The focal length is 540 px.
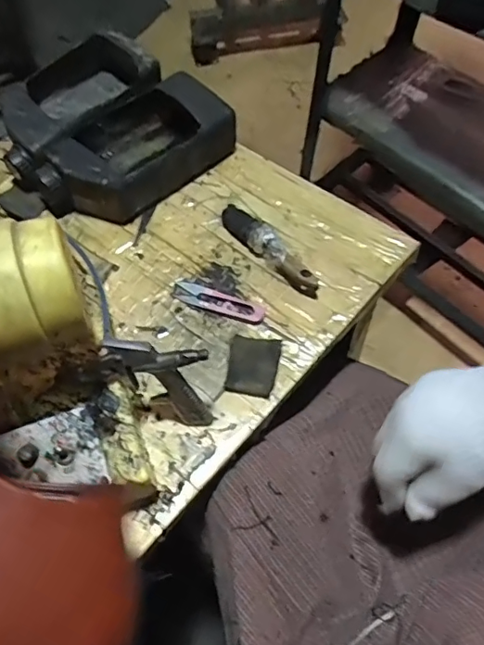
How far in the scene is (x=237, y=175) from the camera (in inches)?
26.22

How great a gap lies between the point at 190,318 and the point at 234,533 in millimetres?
216

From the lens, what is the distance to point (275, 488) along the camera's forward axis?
1.595 ft

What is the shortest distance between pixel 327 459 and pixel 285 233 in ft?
0.836

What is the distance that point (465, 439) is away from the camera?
374 mm

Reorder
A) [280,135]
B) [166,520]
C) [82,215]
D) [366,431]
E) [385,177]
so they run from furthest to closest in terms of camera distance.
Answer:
1. [280,135]
2. [385,177]
3. [82,215]
4. [366,431]
5. [166,520]

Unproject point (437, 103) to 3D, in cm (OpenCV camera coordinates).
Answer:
(32.9, -37.1, 97.3)

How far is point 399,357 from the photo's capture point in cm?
114.4

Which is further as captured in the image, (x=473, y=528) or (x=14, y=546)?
(x=473, y=528)

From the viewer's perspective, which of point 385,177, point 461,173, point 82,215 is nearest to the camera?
point 82,215

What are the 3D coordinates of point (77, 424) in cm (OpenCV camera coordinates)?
(-13.1, 8.2, 41.6)

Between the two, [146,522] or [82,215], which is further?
[82,215]

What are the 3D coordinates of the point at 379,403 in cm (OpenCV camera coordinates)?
(13.8, 8.3, 55.6)

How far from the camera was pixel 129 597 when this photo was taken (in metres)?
0.274

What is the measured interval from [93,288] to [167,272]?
0.338 ft

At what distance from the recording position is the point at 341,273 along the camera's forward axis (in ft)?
1.915

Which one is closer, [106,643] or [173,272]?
[106,643]

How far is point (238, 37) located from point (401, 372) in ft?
3.941

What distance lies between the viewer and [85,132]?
0.645 metres

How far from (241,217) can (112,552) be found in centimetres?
42.3

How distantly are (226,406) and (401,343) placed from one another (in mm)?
730

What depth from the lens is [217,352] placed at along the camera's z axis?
53.8 centimetres

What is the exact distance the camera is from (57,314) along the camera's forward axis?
14.04 inches
